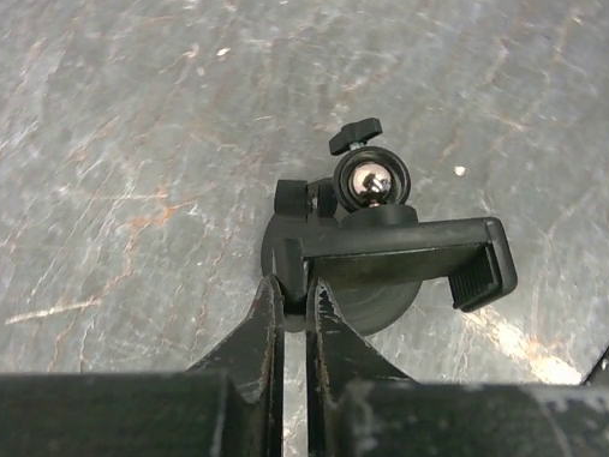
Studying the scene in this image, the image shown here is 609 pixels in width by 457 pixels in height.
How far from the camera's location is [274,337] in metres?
0.097

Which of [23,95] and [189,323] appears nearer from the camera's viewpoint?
[189,323]

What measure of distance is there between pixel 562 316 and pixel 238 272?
0.225 metres

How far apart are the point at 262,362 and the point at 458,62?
13.34 inches

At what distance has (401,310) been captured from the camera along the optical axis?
1.035 feet

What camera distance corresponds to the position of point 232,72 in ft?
1.197

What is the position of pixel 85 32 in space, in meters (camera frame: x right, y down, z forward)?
(-0.177, -0.158, 0.377)

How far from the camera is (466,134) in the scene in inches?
13.66

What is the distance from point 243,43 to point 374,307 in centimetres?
22.7

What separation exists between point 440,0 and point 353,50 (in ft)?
0.268

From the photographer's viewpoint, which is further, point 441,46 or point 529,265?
point 441,46

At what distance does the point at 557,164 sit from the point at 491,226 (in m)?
0.236

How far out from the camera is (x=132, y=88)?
14.40 inches

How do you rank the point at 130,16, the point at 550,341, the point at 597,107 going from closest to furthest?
the point at 550,341 → the point at 597,107 → the point at 130,16

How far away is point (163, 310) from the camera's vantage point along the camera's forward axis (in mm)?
330

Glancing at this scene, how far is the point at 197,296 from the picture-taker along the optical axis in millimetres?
331

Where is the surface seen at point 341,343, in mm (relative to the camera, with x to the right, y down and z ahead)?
(7, 23, 92)

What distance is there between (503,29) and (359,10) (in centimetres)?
11.3

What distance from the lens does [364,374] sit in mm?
76

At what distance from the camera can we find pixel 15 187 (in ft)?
1.158

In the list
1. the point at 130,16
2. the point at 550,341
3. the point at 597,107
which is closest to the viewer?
the point at 550,341

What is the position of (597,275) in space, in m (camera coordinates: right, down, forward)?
(0.203, 0.032, 0.323)

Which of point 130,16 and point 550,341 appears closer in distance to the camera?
point 550,341
